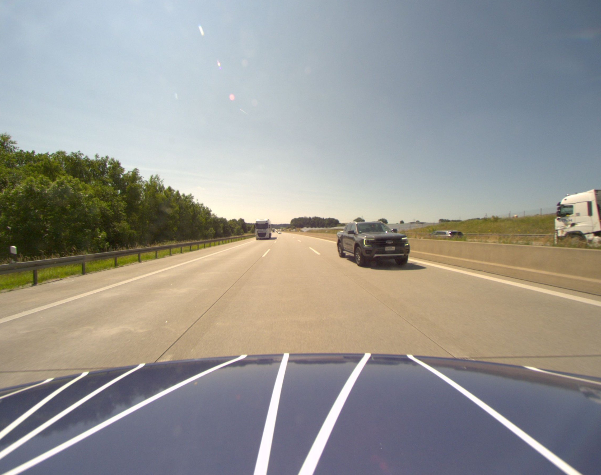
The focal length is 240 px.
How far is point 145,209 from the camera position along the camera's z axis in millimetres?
38603

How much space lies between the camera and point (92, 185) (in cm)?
2501

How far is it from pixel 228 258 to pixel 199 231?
5438 cm

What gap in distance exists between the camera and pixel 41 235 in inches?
591

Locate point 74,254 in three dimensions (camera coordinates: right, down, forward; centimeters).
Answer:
(-1518, 116, 1524)

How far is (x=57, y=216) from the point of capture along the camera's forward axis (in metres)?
14.7

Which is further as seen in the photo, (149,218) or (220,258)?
(149,218)

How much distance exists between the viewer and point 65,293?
690 centimetres

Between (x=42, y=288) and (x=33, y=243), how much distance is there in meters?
11.7

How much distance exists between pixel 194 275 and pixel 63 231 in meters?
12.7

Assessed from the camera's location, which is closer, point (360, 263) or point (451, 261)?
point (451, 261)

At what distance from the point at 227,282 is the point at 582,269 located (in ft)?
29.0

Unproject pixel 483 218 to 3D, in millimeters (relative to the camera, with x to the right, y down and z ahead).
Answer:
(30993, -3218, 42915)

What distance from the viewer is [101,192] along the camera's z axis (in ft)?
82.6

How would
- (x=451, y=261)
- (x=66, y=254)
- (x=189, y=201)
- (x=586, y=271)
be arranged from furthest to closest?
(x=189, y=201), (x=66, y=254), (x=451, y=261), (x=586, y=271)

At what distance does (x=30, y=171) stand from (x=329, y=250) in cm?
2568

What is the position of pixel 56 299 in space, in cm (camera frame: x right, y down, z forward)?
(-683, 171, 632)

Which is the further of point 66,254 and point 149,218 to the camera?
point 149,218

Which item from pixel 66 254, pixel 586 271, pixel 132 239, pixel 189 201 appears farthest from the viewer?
pixel 189 201

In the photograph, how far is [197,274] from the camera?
9593 mm

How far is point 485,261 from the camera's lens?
8024 mm

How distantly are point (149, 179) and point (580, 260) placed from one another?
2051 inches

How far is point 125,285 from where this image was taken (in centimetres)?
808
